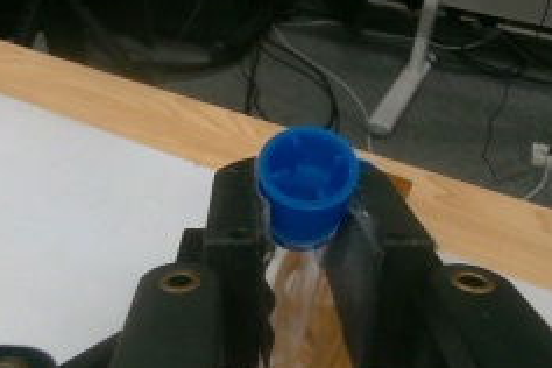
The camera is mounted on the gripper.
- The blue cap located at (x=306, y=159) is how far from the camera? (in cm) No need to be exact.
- About 9 centimetres.
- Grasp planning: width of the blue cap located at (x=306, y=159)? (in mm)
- About 15 millimetres.
